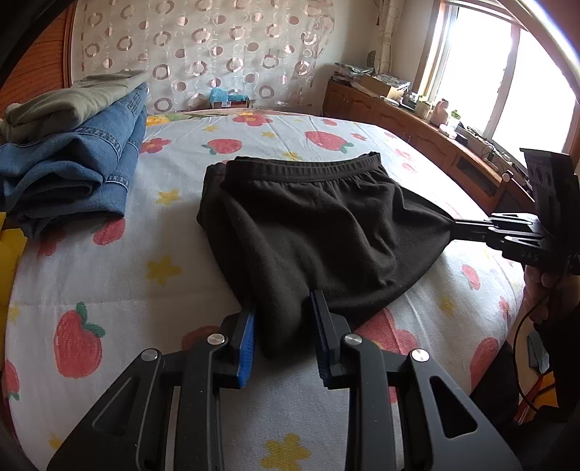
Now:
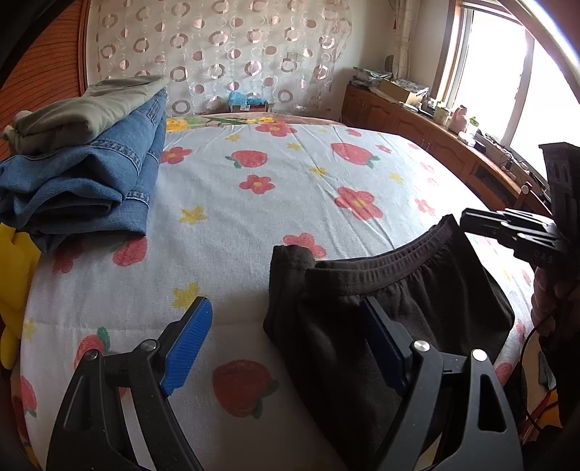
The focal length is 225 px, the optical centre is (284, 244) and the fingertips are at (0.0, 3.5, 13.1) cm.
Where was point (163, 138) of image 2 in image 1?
[143, 130]
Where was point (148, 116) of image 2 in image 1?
[129, 107]
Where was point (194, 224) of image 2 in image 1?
[170, 205]
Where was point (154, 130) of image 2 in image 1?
[134, 120]
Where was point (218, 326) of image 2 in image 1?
[188, 294]
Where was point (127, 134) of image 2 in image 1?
[109, 122]
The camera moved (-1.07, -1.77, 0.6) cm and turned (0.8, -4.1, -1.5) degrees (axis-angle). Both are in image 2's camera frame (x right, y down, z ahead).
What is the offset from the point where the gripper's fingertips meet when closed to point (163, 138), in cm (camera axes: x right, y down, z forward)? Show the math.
Match in image 1: (143, 130)
Lens distortion: too large to triangulate
Estimated depth ≈ 23.5 cm
Right of the camera ≈ -15.5 cm
Down from the camera ≈ -13.6 cm
From the fingertips = (right, down, depth) - fingertips = (-15.5, -13.6, 23.5) - (0.0, 3.5, 13.1) = (-15.5, -17.1, 10.4) cm
Between the fingers? no
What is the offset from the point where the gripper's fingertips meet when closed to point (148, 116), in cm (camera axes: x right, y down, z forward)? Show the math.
Match in image 1: (129, 107)
Lens distortion: too large to triangulate
Estimated depth ≈ 16.9 cm
Right of the camera ≈ -13.8 cm
Down from the camera ≈ -13.0 cm
From the fingertips = (right, down, depth) - fingertips = (-13.8, -13.0, 16.9) - (0.0, 3.5, 13.1) = (-13.8, -16.5, 3.8) cm
Between the fingers? no
